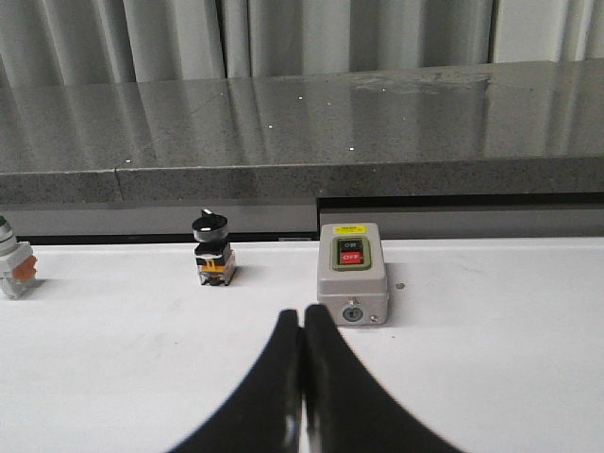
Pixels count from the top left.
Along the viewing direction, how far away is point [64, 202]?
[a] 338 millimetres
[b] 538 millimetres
b
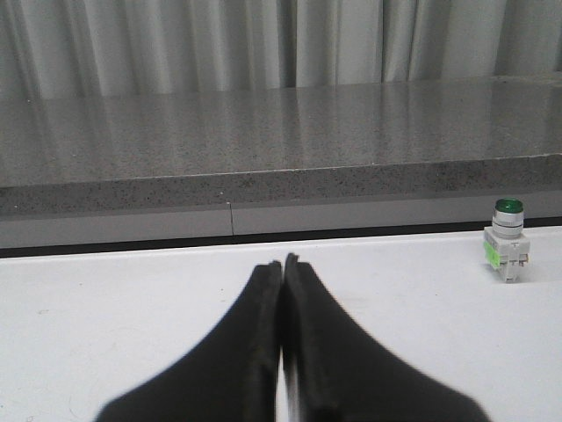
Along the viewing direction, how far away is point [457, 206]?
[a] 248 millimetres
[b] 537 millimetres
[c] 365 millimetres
b
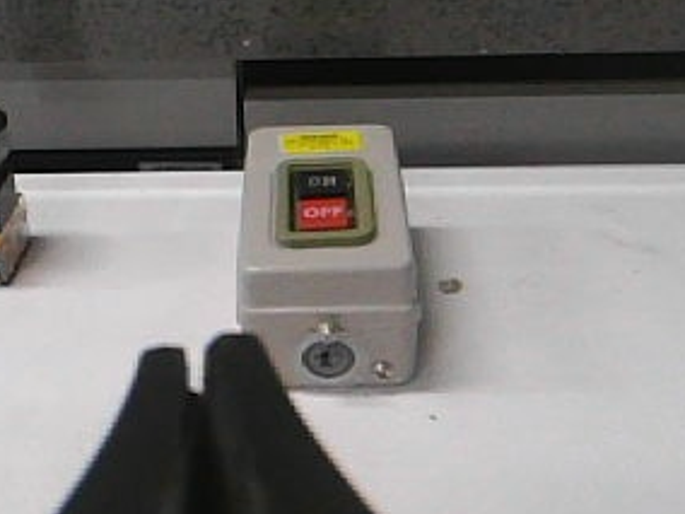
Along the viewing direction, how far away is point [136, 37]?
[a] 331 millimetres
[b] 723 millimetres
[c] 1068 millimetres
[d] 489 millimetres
d
